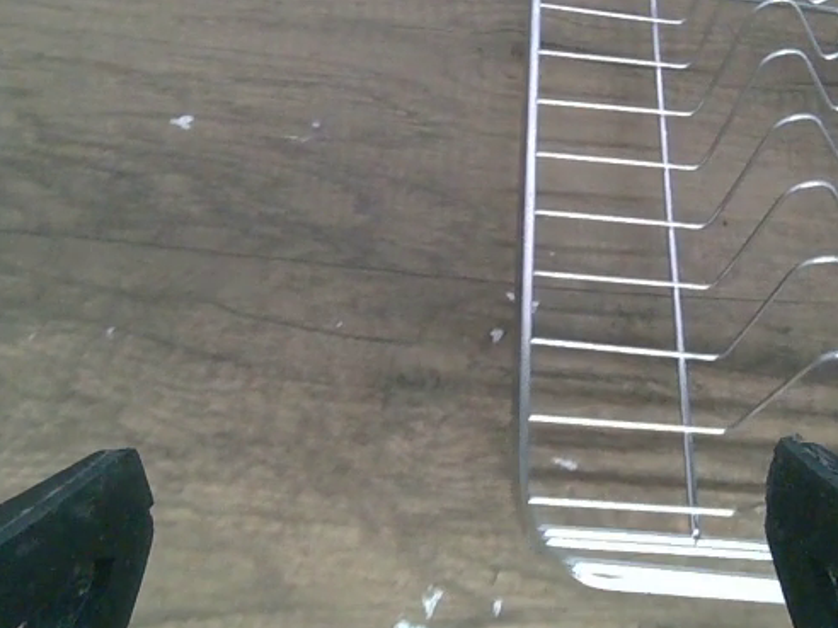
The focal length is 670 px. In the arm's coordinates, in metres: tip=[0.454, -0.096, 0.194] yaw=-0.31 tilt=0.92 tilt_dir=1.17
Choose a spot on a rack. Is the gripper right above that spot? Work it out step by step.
Rack: pixel (758, 179)
Going straight down, the gripper lands at: (403, 552)
Error right in the picture: about 0.178 m
Error up in the picture: about 0.175 m
Picture right, in the arm's axes = (cos(yaw), sin(yaw)) = (cos(-0.31), sin(-0.31)) = (0.952, -0.305)
Picture up, in the arm's axes = (-sin(yaw), cos(yaw)) = (0.305, 0.952)
Move = error right * picture right + error up * picture up = 0.178 * (0.952, -0.305) + 0.175 * (0.305, 0.952) = (0.223, 0.112) m
New position = tip + move = (0.454, -0.096) + (0.223, 0.112) = (0.677, 0.016) m
Distance to move = sqrt(0.223^2 + 0.112^2) = 0.250 m
Lined up (within 0.02 m)? 0.250 >= 0.02, so no
